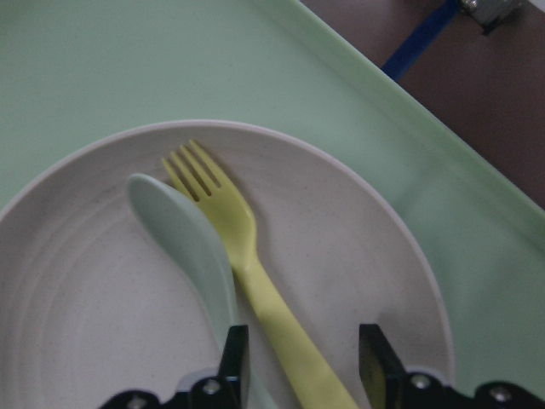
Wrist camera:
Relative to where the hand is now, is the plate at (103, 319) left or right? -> left
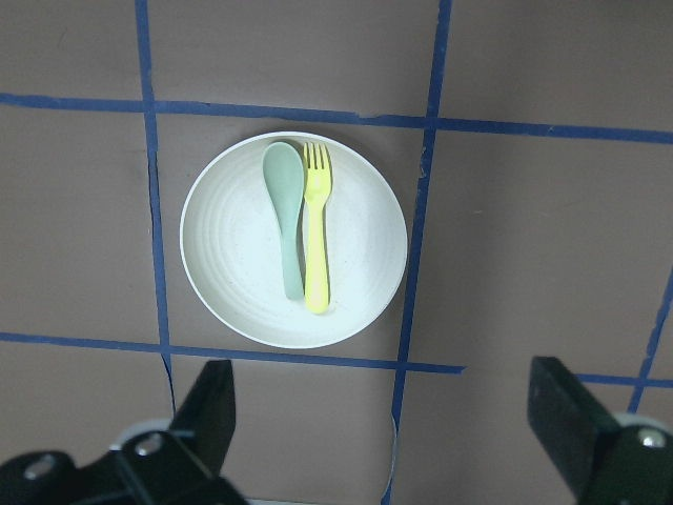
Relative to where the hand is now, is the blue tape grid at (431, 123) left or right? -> right
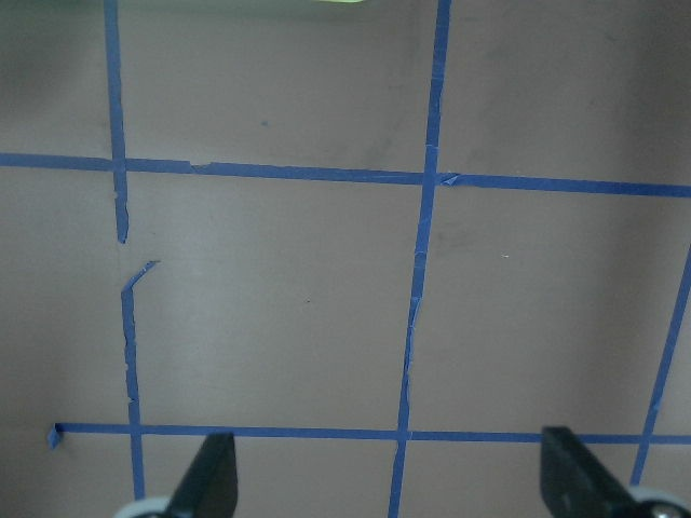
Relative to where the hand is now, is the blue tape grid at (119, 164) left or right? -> left
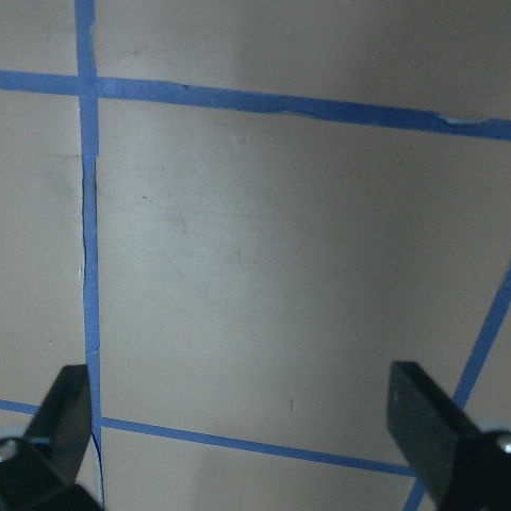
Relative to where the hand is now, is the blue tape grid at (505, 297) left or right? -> right
